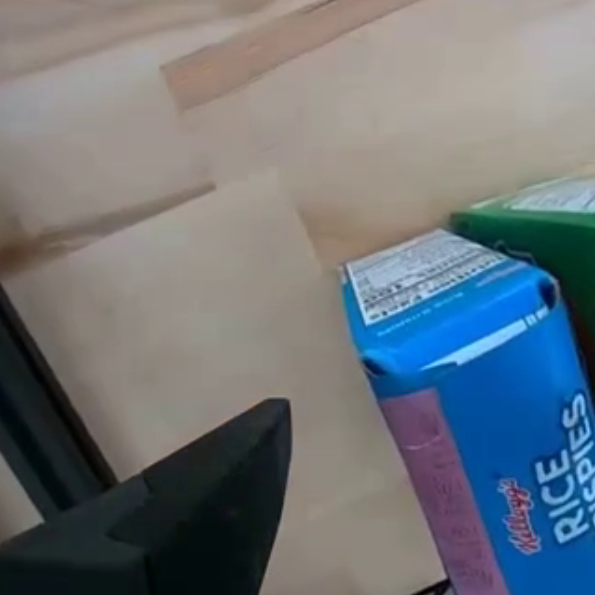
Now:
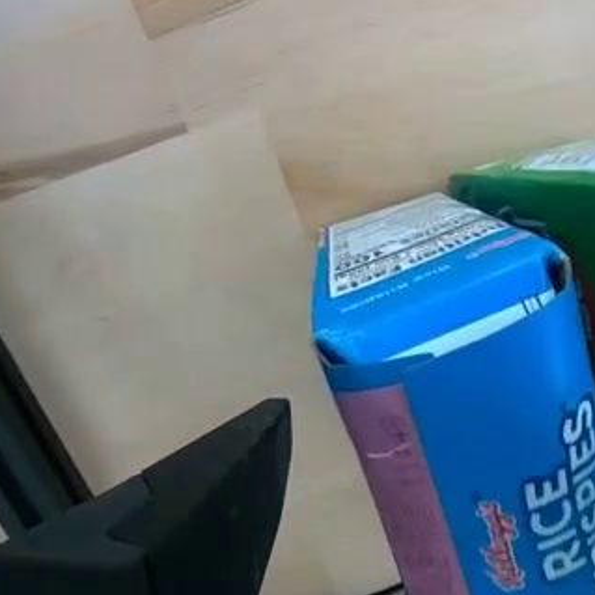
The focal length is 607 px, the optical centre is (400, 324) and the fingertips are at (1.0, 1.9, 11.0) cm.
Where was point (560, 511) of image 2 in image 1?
[565, 485]
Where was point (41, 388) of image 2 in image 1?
[92, 420]
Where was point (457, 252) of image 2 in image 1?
[468, 282]
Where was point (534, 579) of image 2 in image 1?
[548, 542]
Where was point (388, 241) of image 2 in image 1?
[406, 275]
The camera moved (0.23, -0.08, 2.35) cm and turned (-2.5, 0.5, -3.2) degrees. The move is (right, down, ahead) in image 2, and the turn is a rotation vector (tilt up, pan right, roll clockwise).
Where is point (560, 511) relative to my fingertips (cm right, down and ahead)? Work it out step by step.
Same point in image 1: (565, 485)
Lens distortion: small
Corrected for the turn = (565, 485) rotated by (2.5, -0.5, 3.2) degrees = (549, 465)
Parallax in y = 465 - 511 = -46 px
Pixels from centre = 465 - 324 = 141 px
Depth = (focal length * move down - pixels from centre * move ahead) / parallax = (607 * (-0.08) - 141 * 2.35) / (-46) = (-48.56 - 331.35) / (-46) = -379.91 / (-46) = 8.3 cm
Right of the camera = (x - centre x) * depth / focal length = (560 - 400) * 8.3 / 607 = 2.2 cm
Down from the camera = (y - centre y) * depth / focal length = (511 - 324) * 8.3 / 607 = 2.6 cm
From the fingertips = (right, down, depth) - fingertips = (2.2, 2.6, 8.3) - (1.0, 1.9, 11.0) = (1.2, 0.7, -2.7) cm
Between the fingers? maybe
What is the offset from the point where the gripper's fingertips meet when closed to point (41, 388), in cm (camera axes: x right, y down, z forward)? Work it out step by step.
Same point in image 1: (92, 420)
Lens distortion: small
Corrected for the turn = (92, 420) rotated by (2.5, -0.5, 3.2) degrees = (83, 376)
Parallax in x = 83 - 41 = 42 px
Pixels from centre = 83 - 400 = -317 px
Depth = (focal length * move right - pixels from centre * move ahead) / parallax = (607 * 0.23 - (-317) * 2.35) / 42 = (139.61 - (-744.95)) / 42 = 884.56 / 42 = 21.1 cm
Right of the camera = (x - centre x) * depth / focal length = (41 - 400) * 21.1 / 607 = -12.5 cm
Down from the camera = (y - centre y) * depth / focal length = (388 - 324) * 21.1 / 607 = 2.2 cm
From the fingertips = (right, down, depth) - fingertips = (-12.5, 2.2, 21.1) - (1.0, 1.9, 11.0) = (-13.5, 0.3, 10.1) cm
Between the fingers? no
